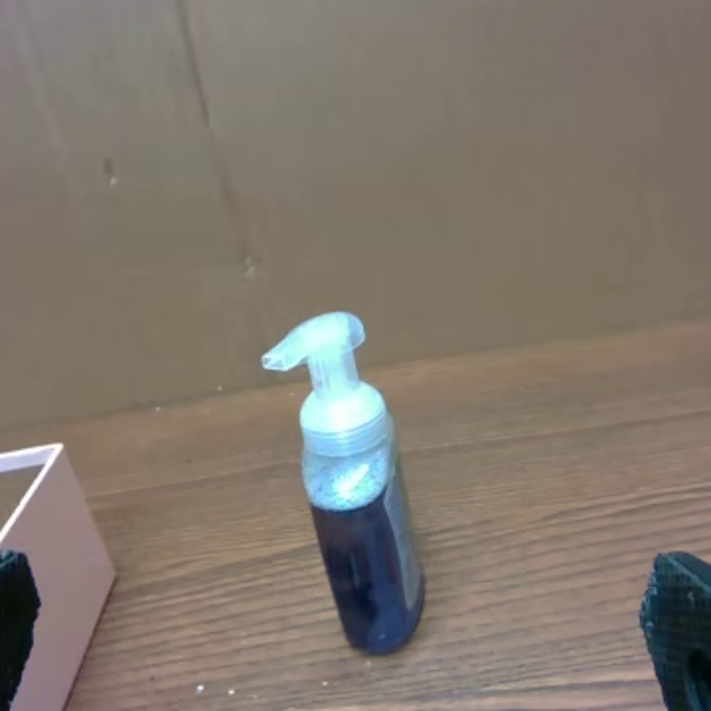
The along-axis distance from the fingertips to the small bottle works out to 17.0 centimeters.
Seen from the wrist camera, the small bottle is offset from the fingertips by 0.8 centimeters to the right.
